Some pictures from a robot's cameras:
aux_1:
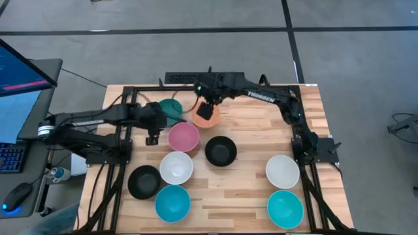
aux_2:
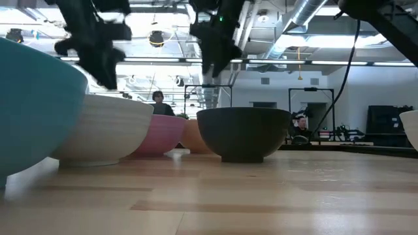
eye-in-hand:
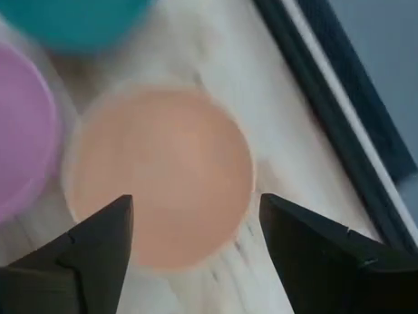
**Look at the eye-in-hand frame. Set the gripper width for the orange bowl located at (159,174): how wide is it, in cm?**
14.3 cm.

